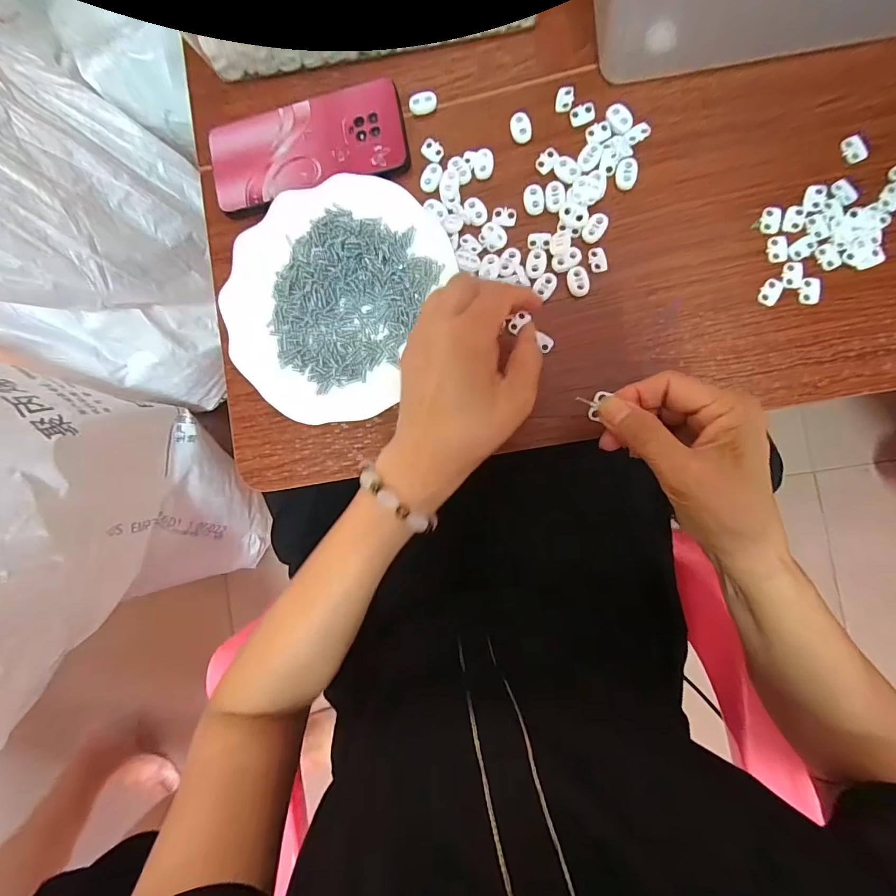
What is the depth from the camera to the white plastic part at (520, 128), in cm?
32.9
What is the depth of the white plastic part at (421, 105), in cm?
34.1
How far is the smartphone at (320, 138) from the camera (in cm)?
34.5
